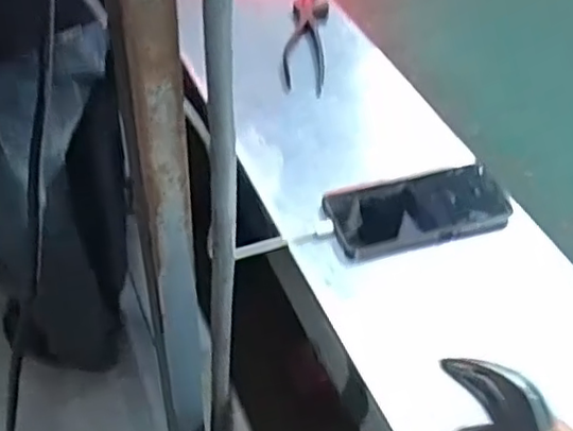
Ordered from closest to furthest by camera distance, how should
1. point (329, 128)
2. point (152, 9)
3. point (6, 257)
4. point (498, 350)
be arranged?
point (152, 9)
point (498, 350)
point (329, 128)
point (6, 257)

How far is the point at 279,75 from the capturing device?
822 mm

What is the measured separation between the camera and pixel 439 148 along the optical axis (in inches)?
28.47

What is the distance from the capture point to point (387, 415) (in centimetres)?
53.1

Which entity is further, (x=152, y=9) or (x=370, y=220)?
(x=370, y=220)

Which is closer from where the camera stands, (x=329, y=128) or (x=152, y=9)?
(x=152, y=9)

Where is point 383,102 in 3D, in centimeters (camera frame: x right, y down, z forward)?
(11.1, -12.9, 79.7)

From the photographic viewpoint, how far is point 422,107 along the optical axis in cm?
78.4

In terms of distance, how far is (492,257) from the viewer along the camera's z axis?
0.644m

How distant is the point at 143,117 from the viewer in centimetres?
37.0

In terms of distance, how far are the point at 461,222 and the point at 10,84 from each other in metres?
0.535

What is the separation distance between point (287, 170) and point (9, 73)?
0.357m

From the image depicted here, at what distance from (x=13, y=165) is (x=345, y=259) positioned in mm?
489

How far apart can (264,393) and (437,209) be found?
531 mm

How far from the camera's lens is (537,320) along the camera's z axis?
600 millimetres

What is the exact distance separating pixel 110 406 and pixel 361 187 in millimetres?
868

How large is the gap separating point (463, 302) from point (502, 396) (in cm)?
35.7

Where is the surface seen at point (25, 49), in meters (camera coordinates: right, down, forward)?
(-0.296, -0.189, 0.788)

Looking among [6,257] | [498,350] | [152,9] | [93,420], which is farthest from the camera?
[93,420]

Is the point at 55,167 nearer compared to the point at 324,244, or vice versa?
the point at 324,244

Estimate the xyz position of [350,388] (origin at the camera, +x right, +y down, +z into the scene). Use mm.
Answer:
(53, 144, 578)

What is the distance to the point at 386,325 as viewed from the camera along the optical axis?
1.983 ft

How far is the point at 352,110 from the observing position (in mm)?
785
